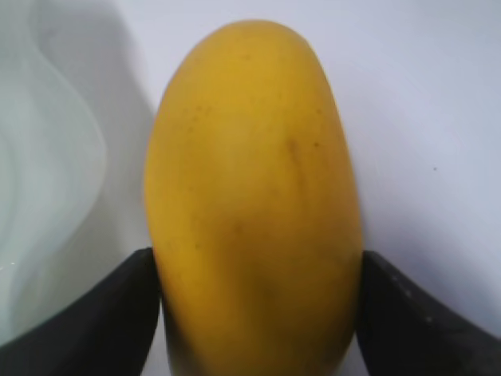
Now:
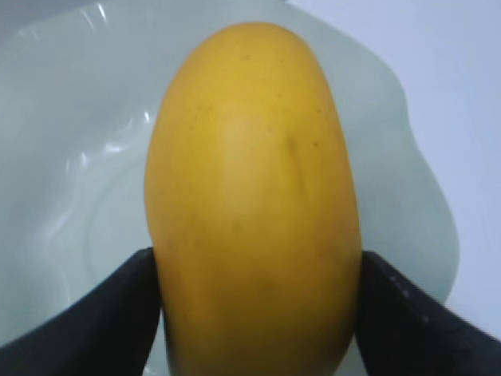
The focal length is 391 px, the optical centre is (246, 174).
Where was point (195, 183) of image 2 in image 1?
moved
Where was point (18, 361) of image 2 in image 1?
on the gripper
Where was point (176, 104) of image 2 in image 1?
moved
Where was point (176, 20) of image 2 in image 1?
out of view
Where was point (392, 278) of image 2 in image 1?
on the gripper
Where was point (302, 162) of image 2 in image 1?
moved
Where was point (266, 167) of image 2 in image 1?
moved
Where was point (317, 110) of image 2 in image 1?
moved
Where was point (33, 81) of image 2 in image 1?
out of view
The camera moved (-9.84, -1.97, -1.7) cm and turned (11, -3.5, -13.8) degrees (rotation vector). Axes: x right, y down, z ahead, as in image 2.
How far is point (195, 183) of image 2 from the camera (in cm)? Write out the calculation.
Same point in image 1: it moved, so can't triangulate
Depth by eye ≈ 8.7 cm
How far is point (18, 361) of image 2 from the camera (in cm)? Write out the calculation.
Same point in image 1: it moves with the camera, so can't triangulate
Depth by eye ≈ 6.5 cm
